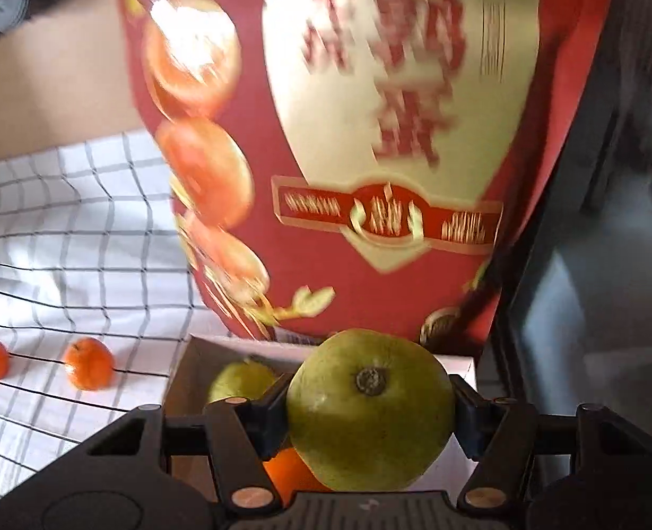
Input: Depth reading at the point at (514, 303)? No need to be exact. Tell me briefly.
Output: The point at (514, 303) lies at roughly 11 inches from the camera.
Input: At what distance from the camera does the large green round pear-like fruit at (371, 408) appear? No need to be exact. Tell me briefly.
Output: The large green round pear-like fruit at (371, 408) sits 4 inches from the camera.
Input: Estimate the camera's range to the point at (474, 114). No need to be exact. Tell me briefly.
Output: Along the camera's viewing axis, the point at (474, 114) is 6 inches out.
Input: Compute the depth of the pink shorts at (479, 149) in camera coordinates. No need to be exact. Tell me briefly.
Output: I can't find the pink shorts in this picture.
